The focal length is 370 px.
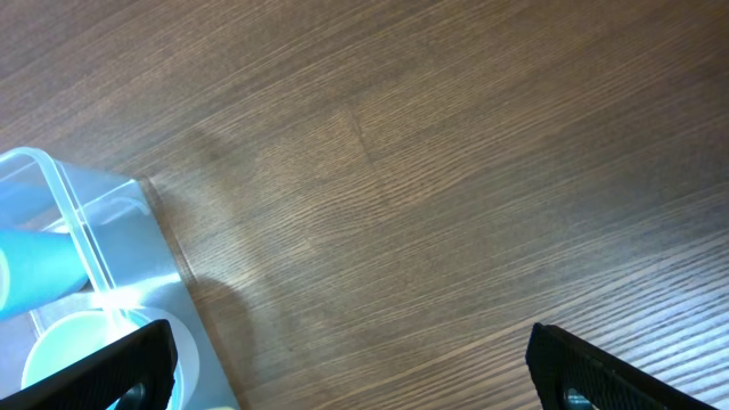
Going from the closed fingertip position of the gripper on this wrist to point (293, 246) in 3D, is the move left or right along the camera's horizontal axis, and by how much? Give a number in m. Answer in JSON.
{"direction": "left", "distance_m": 0.058}

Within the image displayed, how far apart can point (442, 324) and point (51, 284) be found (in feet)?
1.023

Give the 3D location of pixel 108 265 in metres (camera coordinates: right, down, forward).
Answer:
(-0.169, 0.042, 0.245)

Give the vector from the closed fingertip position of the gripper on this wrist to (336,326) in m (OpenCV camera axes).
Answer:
(-0.020, 0.068, 0.214)

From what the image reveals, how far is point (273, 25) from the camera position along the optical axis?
0.323m

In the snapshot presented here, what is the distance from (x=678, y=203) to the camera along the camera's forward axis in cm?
27.6

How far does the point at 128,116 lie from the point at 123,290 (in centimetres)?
17.6

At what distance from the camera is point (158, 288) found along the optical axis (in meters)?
0.293

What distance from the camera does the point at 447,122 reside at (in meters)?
0.301

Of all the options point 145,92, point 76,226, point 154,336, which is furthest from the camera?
point 145,92

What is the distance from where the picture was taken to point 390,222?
1.000 ft

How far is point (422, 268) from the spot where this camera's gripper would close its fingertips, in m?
0.212

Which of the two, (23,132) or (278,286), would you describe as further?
(23,132)

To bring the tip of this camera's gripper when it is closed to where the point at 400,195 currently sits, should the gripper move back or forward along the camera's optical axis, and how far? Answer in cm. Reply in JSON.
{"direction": "forward", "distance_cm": 21.0}

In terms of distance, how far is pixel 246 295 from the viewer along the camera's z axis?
0.320 meters

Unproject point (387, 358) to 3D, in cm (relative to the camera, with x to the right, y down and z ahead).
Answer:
(2.2, 12.7, 30.2)

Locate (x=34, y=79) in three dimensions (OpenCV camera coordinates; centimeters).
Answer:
(-31.7, -12.1, 35.5)

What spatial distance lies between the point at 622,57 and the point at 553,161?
0.314 ft

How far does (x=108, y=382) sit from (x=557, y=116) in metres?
0.316

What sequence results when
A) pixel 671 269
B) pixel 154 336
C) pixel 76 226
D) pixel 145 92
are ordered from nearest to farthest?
pixel 154 336 < pixel 76 226 < pixel 671 269 < pixel 145 92

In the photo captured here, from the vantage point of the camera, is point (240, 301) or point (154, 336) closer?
point (154, 336)

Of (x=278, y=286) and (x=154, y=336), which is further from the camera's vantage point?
(x=278, y=286)

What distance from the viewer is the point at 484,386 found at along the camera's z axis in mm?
291

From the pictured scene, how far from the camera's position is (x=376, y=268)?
0.305 metres

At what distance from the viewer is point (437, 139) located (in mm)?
301

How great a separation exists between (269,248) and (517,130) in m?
0.227

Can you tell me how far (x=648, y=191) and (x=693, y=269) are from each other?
6.5 centimetres
